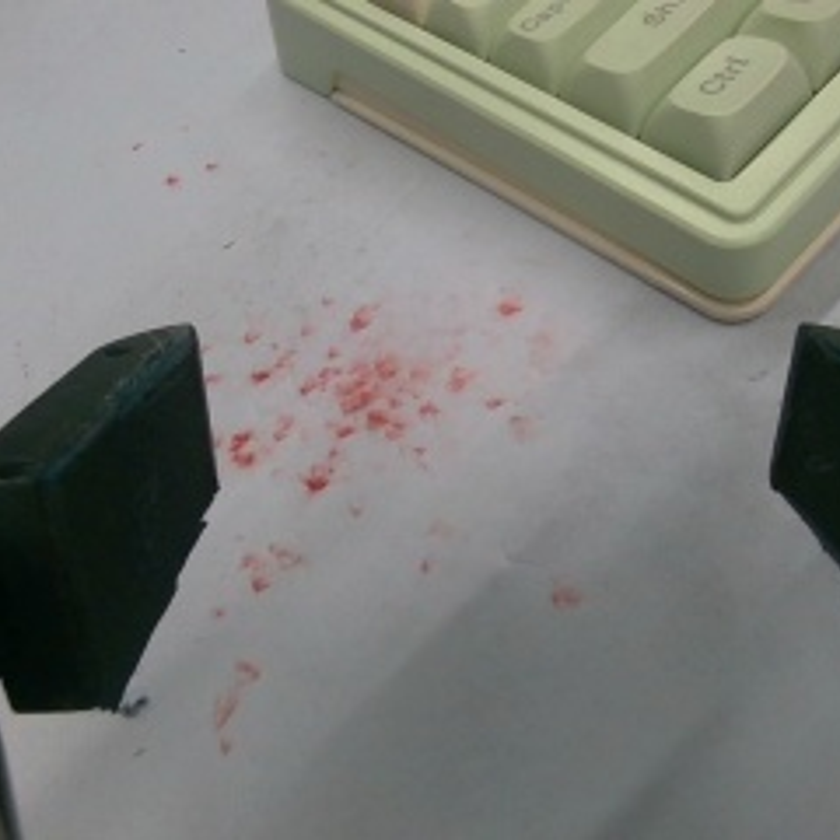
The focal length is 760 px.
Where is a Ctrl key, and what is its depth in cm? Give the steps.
Pixel: (740, 96)
Edges: (691, 71), (760, 141)
Size in pixels = sqrt((760 - 691)**2 + (141 - 71)**2) = 98 px
Real size ~ 1.6 cm
Depth = focal length * real size / size in pixels = 760 * 1.6 / 98 = 12.4 cm
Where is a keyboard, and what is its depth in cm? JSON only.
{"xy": [687, 127], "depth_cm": 12.1}
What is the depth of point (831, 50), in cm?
12.2
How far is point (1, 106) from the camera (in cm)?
25.0
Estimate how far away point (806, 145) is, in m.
0.119
